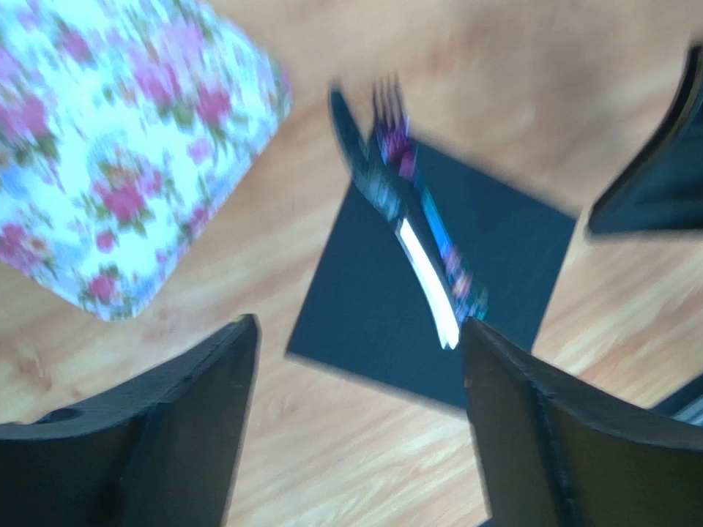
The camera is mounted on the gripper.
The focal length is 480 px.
What's the distance from my viewpoint to point column 460, row 434? Answer: That's 15.6 inches.
What is the distance between the camera and point column 283, row 25? Answer: Point column 283, row 25 sits about 14.1 inches away.
Tell me the distance from the camera to point column 332, row 120. Answer: That's 14.5 inches.
Can you tell how far point column 233, row 318 is from the camera? Answer: Roughly 14.0 inches from the viewpoint.
Work out how far point column 359, row 110 is from the camera's viewpoint. Answer: 14.7 inches from the camera.
